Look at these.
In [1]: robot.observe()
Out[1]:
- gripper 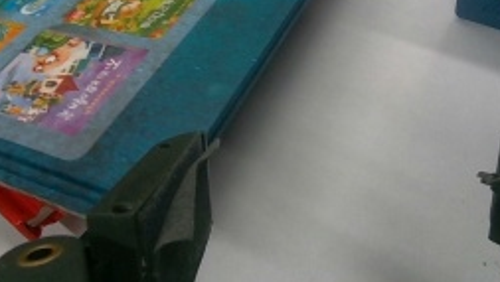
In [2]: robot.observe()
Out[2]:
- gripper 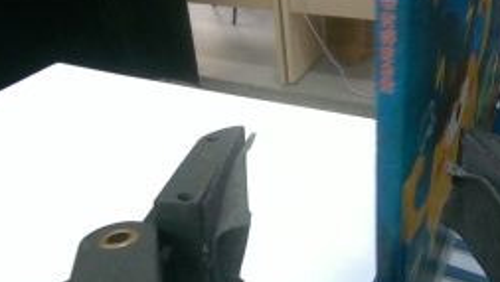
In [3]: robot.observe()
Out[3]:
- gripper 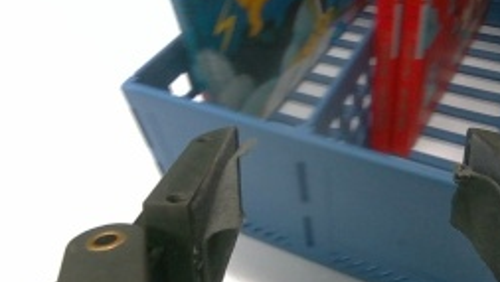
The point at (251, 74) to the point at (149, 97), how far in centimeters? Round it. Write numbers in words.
Eight centimetres.
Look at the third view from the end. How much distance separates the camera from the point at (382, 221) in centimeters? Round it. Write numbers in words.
Fourteen centimetres.
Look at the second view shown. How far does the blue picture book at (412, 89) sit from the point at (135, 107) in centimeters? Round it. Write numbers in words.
Forty-one centimetres.
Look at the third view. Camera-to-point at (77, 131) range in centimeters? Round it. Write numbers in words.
Thirty-one centimetres.
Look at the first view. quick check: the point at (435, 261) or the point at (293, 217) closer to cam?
The point at (435, 261).
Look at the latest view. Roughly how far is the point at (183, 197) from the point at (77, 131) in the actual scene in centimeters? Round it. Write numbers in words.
Twenty-six centimetres.
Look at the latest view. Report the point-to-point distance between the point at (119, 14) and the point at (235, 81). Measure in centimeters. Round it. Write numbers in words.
Twenty-three centimetres.
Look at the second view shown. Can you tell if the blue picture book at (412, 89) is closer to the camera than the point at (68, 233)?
Yes.
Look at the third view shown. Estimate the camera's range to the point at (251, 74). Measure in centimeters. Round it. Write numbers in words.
Twenty-five centimetres.
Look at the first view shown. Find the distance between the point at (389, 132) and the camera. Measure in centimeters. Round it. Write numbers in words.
Sixteen centimetres.
